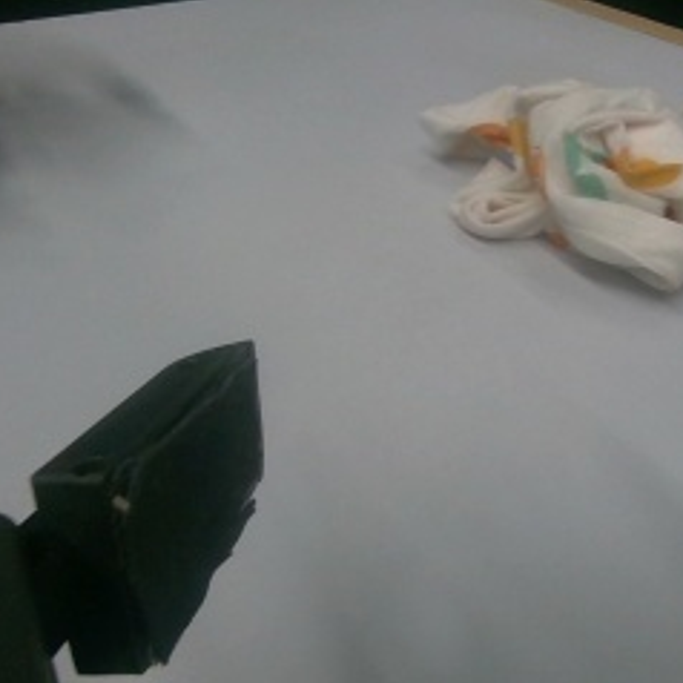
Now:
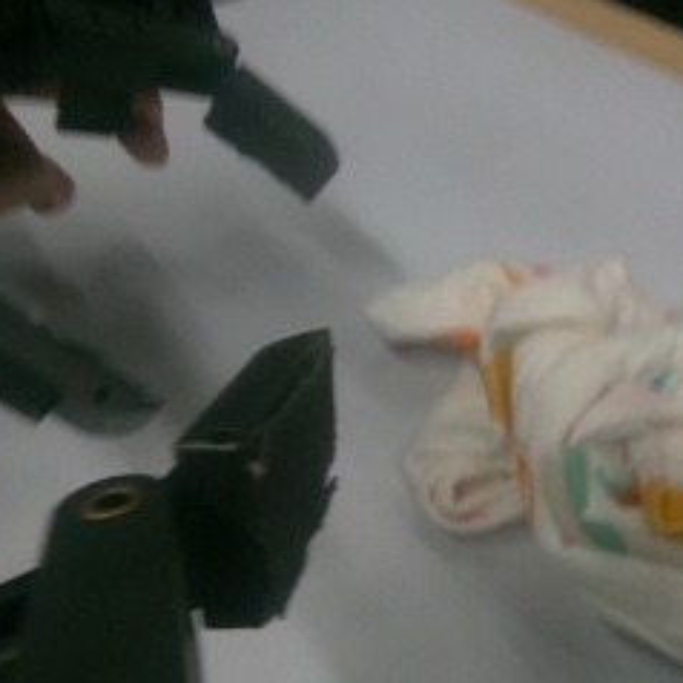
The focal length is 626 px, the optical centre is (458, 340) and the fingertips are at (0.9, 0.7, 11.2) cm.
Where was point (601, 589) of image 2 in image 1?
[588, 220]
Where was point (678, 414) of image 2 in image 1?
[641, 116]
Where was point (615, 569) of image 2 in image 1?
[598, 206]
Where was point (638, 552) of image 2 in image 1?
[614, 197]
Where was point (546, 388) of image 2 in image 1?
[552, 112]
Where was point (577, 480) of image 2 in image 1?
[572, 153]
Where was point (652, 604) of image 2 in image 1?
[623, 228]
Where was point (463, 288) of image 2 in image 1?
[492, 100]
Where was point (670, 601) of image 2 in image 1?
[635, 225]
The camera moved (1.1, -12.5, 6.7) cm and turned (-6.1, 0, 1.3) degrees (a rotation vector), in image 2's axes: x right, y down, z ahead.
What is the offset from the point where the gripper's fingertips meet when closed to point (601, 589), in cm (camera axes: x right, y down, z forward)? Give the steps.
Same point in image 1: (588, 220)
Lens distortion: small
Corrected for the turn = (588, 220) rotated by (6.1, 0, -1.3) degrees = (588, 146)
Parallax in y = 146 − 589 = -443 px
Pixels from centre = 146 − 340 = -194 px
Depth = (focal length × move down − pixels from centre × move ahead) / parallax = (626 × (-12.5) − (-194) × 6.7) / (-443) = (-7825 − (-1299.8)) / (-443) = -6525.2 / (-443) = 14.7 cm
Right of the camera = (x − centre x) × depth / focal length = (601 − 458) × 14.7 / 626 = 3.4 cm
Down from the camera = (y − centre y) × depth / focal length = (589 − 340) × 14.7 / 626 = 5.8 cm
Offset = (right, down, depth) − fingertips = (3.4, 5.8, 14.7) − (0.9, 0.7, 11.2) = (2.5, 5.1, 3.5) cm
Would closing now pinch that exact spot? no
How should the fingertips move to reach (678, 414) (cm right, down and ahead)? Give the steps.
Same point in image 1: (641, 116)
Lens distortion: small
Corrected for the turn = (641, 116) rotated by (6.1, 0, -1.3) degrees = (643, 33)
Parallax in y = 33 − 414 = -381 px
Pixels from centre = 33 − 340 = -307 px
Depth = (focal length × move down − pixels from centre × move ahead) / parallax = (626 × (-12.5) − (-307) × 6.7) / (-381) = (-7825 − (-2056.9)) / (-381) = -5768.1 / (-381) = 15.1 cm
Right of the camera = (x − centre x) × depth / focal length = (678 − 458) × 15.1 / 626 = 5.3 cm
Down from the camera = (y − centre y) × depth / focal length = (414 − 340) × 15.1 / 626 = 1.8 cm
Offset = (right, down, depth) − fingertips = (5.3, 1.8, 15.1) − (0.9, 0.7, 11.2) = (4.4, 1.1, 3.9) cm
Would closing now pinch that exact spot? no
